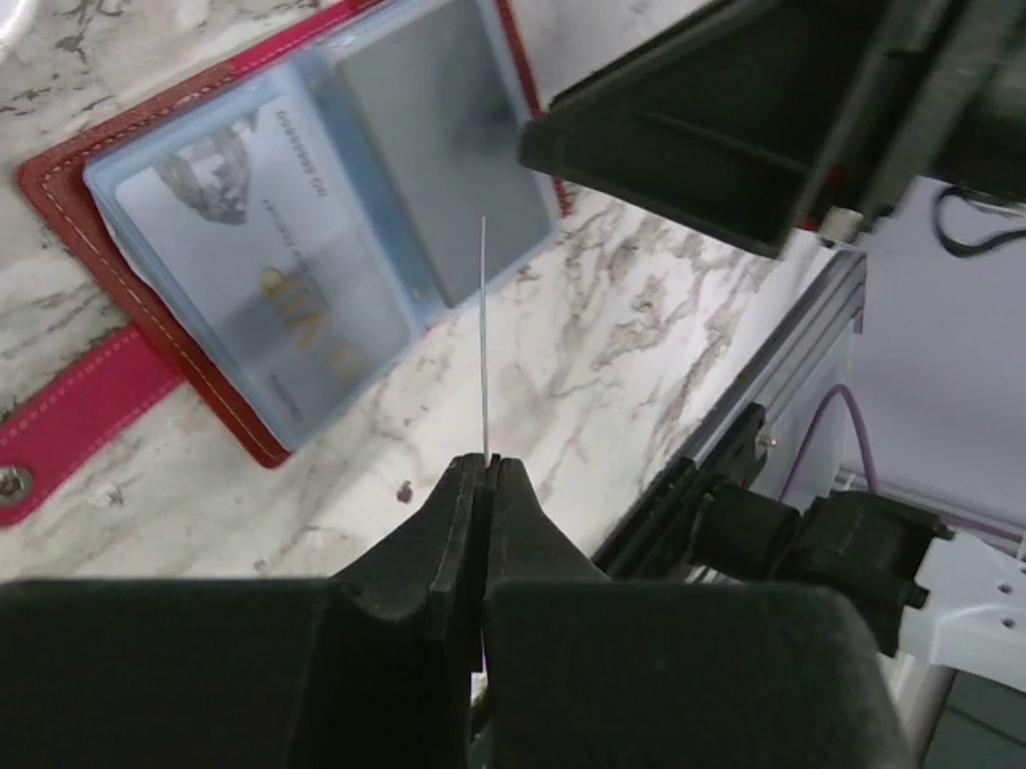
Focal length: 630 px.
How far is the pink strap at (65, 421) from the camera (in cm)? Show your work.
True size ~ 2.0 cm
Edges: (40, 392), (93, 452)
Size in pixels = sqrt((93 - 40)**2 + (452 - 392)**2) = 80 px
Depth = focal length * true size / size in pixels = 630 * 2.0 / 80 = 15.8 cm
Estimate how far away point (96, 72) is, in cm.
14.5
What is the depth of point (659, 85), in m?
0.167
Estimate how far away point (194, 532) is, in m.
0.191
